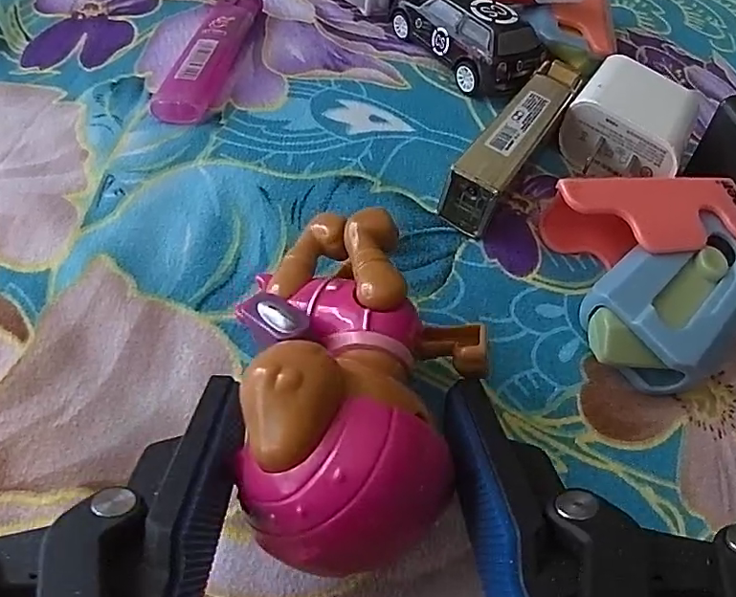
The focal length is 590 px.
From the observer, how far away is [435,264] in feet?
0.519

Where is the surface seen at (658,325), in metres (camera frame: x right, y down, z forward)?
(0.071, 0.008, 0.131)

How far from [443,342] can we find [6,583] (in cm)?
9.8

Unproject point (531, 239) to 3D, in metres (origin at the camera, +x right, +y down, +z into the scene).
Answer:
(0.047, -0.016, 0.165)

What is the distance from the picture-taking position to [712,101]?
0.220 meters

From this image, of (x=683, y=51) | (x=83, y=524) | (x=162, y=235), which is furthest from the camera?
(x=683, y=51)

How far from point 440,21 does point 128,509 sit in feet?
0.634

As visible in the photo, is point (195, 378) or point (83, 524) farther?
point (195, 378)

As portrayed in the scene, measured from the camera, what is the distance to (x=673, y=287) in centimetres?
14.1

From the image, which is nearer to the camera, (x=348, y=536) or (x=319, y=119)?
(x=348, y=536)

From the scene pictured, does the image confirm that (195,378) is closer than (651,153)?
Yes

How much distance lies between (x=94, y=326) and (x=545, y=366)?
0.114 m

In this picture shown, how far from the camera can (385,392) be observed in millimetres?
99

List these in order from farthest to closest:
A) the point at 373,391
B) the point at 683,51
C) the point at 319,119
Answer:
the point at 683,51
the point at 319,119
the point at 373,391

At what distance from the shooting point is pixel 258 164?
6.88 inches

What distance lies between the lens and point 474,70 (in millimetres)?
196

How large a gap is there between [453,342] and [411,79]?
118mm

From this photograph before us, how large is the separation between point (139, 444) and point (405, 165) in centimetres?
11.2

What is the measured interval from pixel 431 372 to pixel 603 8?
0.612ft

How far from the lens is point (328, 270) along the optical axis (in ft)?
0.469

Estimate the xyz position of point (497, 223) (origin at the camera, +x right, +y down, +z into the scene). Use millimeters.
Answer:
(38, -21, 167)

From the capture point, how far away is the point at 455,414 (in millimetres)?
109

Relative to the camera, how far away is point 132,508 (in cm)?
7.6
